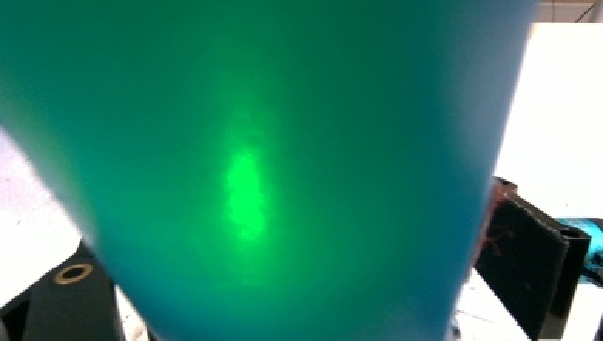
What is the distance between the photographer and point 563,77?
0.243 meters

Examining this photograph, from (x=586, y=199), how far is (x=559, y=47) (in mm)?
179

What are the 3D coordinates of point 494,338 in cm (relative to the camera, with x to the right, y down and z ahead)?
(7.3, 6.3, 12.5)

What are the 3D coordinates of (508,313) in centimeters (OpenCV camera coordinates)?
(8.1, 5.7, 13.1)

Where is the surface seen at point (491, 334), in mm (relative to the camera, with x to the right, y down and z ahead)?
(72, 62, 126)

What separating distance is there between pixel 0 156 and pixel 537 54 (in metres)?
0.440

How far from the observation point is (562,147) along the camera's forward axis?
19.3 centimetres

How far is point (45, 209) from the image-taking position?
0.212 meters

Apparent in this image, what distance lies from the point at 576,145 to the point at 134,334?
0.249 m

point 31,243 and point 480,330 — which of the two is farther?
point 31,243

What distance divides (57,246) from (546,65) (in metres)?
0.358

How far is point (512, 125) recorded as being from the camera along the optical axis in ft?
0.695

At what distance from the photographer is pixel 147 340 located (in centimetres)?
13.6

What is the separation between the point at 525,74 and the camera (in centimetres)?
25.3

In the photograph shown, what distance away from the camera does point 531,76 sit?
0.251 m

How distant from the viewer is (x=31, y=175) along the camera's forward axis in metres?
0.241

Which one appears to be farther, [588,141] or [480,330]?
[588,141]

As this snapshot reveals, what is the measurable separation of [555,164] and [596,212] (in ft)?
0.112

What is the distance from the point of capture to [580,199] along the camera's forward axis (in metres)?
0.165

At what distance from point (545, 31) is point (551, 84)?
0.321 ft
